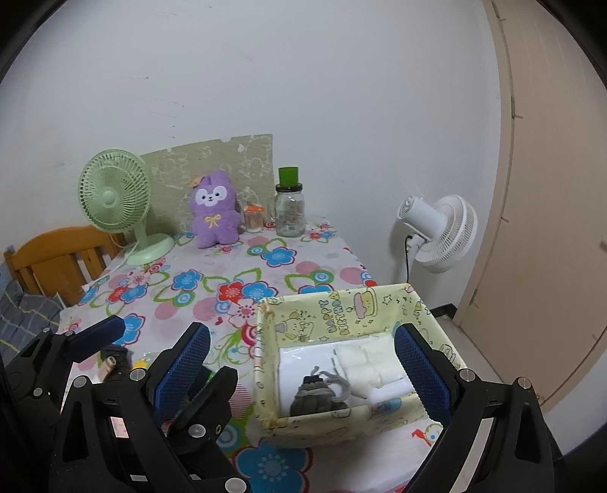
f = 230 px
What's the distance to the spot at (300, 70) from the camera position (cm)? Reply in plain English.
Measured from the camera, the spot at (300, 70) is 52.5 cm away.
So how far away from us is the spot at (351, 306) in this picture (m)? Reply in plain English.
The range from the camera to the spot at (351, 306) is 0.282 m.
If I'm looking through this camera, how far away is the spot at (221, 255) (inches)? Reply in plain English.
The distance between the lens and the spot at (221, 255) is 22.3 in.
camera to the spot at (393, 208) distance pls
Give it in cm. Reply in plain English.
Along the camera's viewing axis, the spot at (393, 208) is 81.3 cm out.
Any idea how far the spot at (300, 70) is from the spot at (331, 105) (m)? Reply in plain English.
Straight-line distance, the spot at (300, 70) to the spot at (331, 105): 0.150 m.
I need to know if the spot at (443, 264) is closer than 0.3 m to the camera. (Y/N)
N
